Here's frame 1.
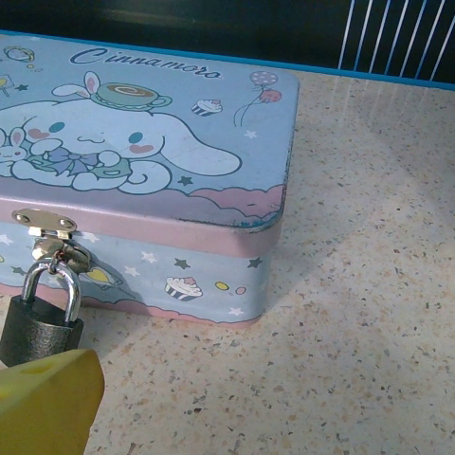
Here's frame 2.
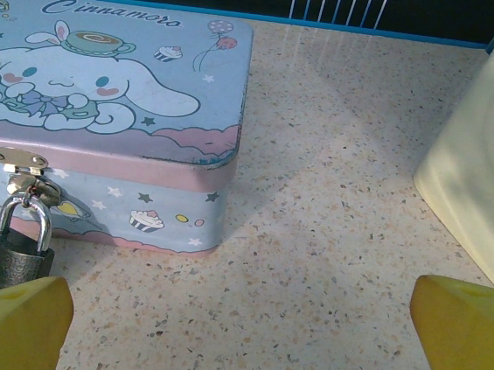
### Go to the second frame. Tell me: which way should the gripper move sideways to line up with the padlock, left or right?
left

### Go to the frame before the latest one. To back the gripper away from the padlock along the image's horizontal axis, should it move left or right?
right

